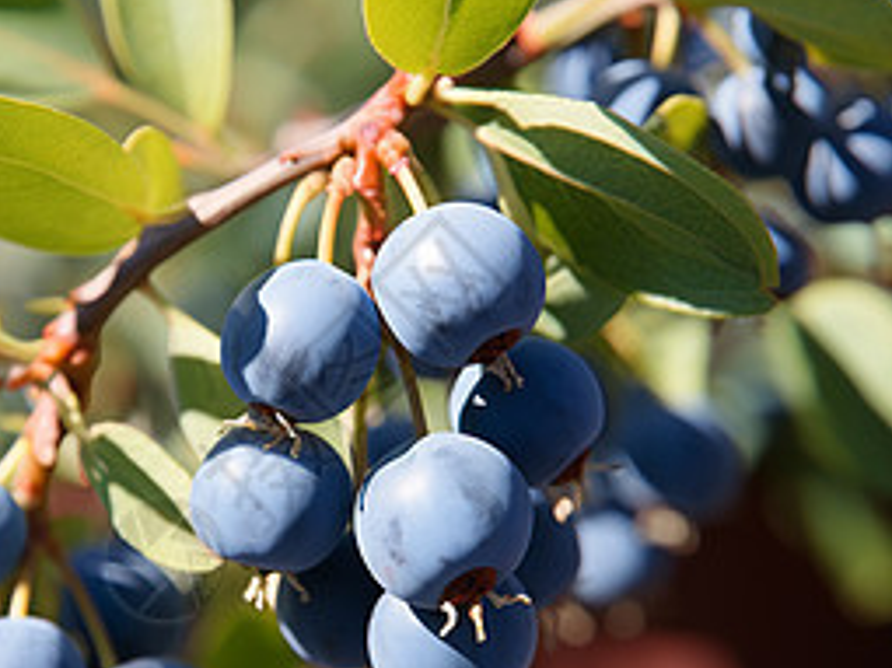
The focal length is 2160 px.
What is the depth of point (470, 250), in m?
0.156
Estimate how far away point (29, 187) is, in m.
0.178
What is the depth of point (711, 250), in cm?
16.9
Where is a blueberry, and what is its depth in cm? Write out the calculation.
Position in the image: (459, 285)
Edge pixels: (376, 295), (540, 274)
Apparent size = sqrt((540 - 376)^2 + (295 - 274)^2) = 165 px
Real size ≈ 1.2 cm
Distance from the camera = focal length * real size / apparent size = 2160 * 1.2 / 165 = 15.7 cm
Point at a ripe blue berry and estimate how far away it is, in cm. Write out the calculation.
Position in the image: (442, 519)
Edge pixels: (365, 561), (519, 473)
Apparent size = sqrt((519 - 365)^2 + (561 - 473)^2) = 177 px
Real size ≈ 1.3 cm
Distance from the camera = focal length * real size / apparent size = 2160 * 1.3 / 177 = 15.9 cm
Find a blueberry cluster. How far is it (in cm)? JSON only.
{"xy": [414, 498], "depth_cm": 15.6}
